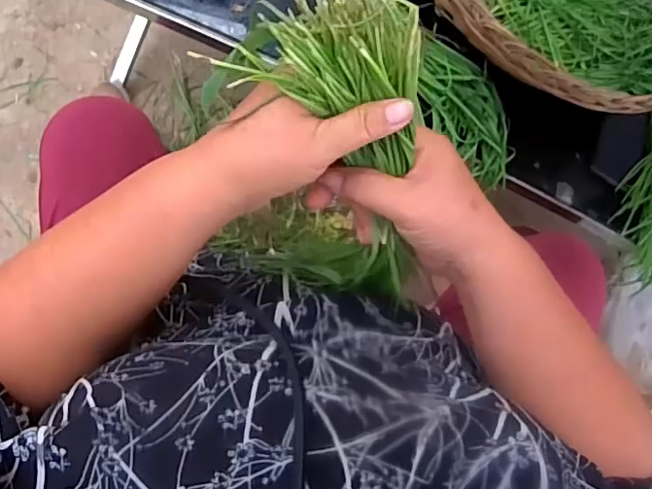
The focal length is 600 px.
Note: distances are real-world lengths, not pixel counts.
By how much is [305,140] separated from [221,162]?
0.152ft

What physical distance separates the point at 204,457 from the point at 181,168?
0.503 feet

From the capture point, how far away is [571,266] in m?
0.660

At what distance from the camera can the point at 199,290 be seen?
0.404 m

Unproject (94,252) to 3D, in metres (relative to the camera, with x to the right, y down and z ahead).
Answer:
(-0.121, 0.006, 0.297)

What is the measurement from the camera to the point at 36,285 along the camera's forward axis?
0.290 metres

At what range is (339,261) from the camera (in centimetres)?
42.7

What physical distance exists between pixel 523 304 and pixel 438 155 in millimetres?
105

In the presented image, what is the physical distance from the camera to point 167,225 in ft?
0.997

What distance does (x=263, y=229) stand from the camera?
101.8cm

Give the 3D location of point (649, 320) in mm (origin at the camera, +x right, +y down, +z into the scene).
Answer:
(594, 155, 982)

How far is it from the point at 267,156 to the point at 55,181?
34.2 cm

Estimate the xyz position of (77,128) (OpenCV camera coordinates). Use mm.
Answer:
(-253, -115, 564)

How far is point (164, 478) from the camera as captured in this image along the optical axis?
0.695 ft

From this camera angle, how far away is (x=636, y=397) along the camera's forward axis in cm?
33.6

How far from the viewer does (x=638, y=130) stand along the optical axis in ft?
2.419
